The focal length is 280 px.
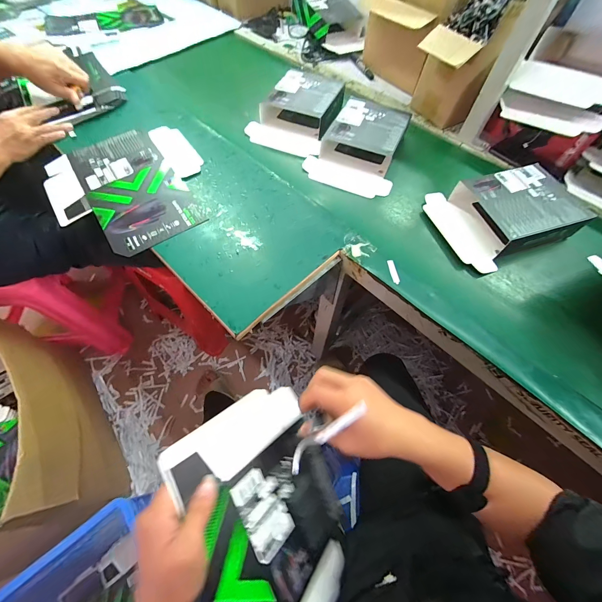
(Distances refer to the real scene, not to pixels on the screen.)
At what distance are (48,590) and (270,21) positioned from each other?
6.487 ft

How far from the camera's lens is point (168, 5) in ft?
3.452

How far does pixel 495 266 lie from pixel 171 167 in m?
0.701

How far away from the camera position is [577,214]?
50.6 cm

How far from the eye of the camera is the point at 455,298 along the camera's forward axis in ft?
1.537

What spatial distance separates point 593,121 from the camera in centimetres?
54.7

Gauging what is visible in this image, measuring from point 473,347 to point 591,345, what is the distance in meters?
0.207

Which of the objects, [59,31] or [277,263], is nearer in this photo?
[277,263]

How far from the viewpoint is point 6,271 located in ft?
2.585

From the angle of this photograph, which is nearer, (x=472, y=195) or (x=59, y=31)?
(x=472, y=195)

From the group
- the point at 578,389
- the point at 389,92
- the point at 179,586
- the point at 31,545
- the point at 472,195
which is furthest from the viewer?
the point at 389,92

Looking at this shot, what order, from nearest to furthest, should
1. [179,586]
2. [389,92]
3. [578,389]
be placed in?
1. [179,586]
2. [578,389]
3. [389,92]

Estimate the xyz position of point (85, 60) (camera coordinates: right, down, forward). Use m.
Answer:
(-0.610, -0.682, 0.783)

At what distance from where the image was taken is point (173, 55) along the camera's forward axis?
34.94 inches

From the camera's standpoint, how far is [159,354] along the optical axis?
1209 millimetres

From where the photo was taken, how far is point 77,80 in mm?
686

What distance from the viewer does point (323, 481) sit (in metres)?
0.432

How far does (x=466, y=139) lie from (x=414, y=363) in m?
0.852

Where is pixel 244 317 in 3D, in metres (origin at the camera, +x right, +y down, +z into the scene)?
(-0.093, 0.028, 0.455)

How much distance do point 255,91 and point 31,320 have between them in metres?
1.219

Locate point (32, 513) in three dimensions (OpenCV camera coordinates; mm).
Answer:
(-583, 462, 601)

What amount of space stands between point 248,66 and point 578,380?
3.698 ft
